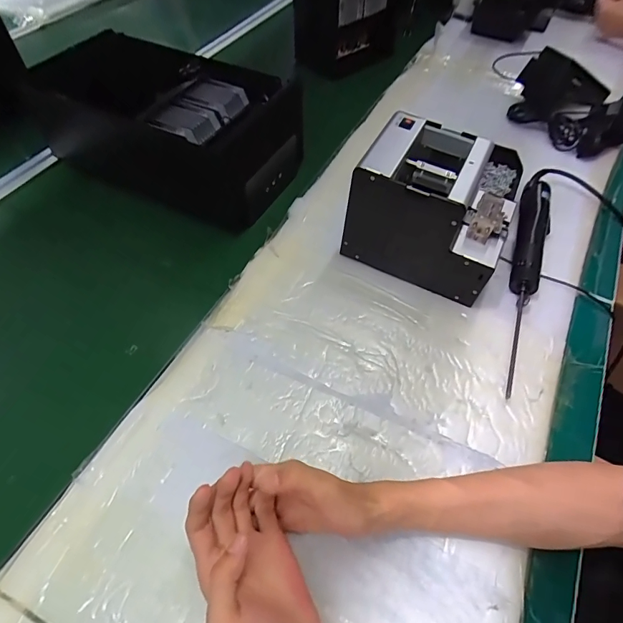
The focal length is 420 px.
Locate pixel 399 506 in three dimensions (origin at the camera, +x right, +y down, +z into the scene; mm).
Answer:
(71, 157, 337)

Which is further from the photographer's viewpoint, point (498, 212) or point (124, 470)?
point (498, 212)

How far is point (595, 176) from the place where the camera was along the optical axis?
71.9 cm

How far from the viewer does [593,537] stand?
34.2 centimetres

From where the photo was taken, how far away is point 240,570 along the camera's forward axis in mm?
277

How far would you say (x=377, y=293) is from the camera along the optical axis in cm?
52.0

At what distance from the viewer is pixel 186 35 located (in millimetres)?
1427

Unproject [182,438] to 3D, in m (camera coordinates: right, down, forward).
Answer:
(-0.127, 0.125, 0.409)

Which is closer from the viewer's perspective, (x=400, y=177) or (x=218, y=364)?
(x=218, y=364)

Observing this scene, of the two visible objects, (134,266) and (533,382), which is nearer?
(533,382)

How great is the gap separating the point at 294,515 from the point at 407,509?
9.6 centimetres

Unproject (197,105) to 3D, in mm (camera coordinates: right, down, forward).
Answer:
(-159, -287, 582)

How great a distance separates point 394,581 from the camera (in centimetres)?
35.4

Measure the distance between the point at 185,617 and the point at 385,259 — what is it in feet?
1.35

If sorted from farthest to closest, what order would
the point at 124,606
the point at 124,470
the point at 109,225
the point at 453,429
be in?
the point at 109,225 > the point at 453,429 > the point at 124,470 > the point at 124,606

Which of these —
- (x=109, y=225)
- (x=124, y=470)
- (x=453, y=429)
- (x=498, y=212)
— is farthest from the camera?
(x=109, y=225)

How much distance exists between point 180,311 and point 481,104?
2.296ft

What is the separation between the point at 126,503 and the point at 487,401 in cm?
36.9

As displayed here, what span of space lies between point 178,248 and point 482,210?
433 mm

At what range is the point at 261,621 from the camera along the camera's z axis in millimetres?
275

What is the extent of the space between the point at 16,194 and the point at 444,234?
0.60 m

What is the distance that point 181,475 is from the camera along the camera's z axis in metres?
0.39

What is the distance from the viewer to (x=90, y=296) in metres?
0.65
